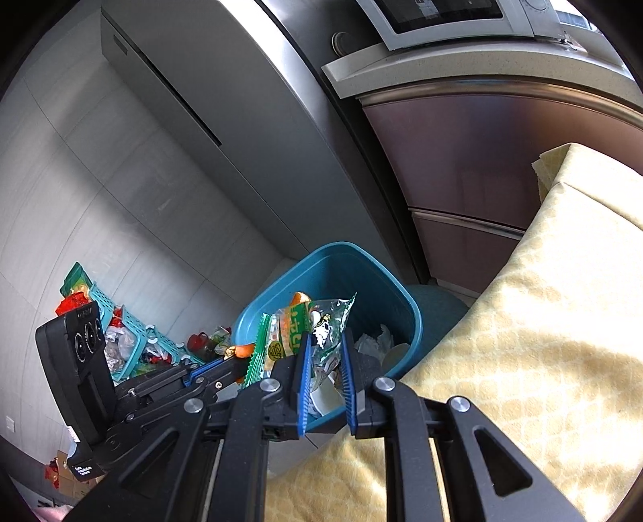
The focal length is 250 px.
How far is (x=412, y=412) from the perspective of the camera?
0.06m

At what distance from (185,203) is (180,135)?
1.249 ft

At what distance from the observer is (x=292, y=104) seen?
39.8 centimetres

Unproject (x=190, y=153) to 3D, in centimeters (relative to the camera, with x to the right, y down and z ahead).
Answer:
(-64.9, -61.3, 96.4)

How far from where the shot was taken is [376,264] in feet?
0.79

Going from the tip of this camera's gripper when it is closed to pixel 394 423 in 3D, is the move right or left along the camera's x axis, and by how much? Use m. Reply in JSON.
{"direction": "right", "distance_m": 0.019}

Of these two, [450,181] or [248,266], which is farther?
[248,266]

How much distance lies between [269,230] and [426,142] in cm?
98.1

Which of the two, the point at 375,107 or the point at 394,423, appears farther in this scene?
the point at 375,107

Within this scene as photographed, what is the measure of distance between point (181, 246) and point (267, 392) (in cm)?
134.1

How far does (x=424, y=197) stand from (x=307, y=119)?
0.32 meters

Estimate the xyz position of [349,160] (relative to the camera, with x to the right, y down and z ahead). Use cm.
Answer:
(5.6, -26.0, 49.7)

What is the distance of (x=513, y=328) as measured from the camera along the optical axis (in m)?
0.10

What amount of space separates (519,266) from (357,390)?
11.9 centimetres

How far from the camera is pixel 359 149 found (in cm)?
50.4

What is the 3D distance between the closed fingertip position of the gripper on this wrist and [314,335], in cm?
1.4

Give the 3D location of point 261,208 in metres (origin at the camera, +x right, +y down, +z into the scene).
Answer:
(-0.278, -0.312, 1.043)

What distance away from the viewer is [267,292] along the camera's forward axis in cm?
30.9

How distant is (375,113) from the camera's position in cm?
40.8

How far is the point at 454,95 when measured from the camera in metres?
0.27

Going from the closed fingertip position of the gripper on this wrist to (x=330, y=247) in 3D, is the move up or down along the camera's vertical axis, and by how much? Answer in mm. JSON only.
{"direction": "up", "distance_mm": 75}

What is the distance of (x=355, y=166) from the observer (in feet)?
1.68

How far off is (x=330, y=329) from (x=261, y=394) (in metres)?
0.06

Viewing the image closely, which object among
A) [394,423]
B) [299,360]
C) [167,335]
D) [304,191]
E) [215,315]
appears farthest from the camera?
[215,315]

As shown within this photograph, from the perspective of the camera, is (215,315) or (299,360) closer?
(299,360)

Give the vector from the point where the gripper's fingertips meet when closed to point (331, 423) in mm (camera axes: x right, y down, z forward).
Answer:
(6, 86, 54)

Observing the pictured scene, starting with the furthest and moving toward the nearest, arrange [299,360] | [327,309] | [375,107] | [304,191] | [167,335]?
[167,335]
[304,191]
[375,107]
[327,309]
[299,360]
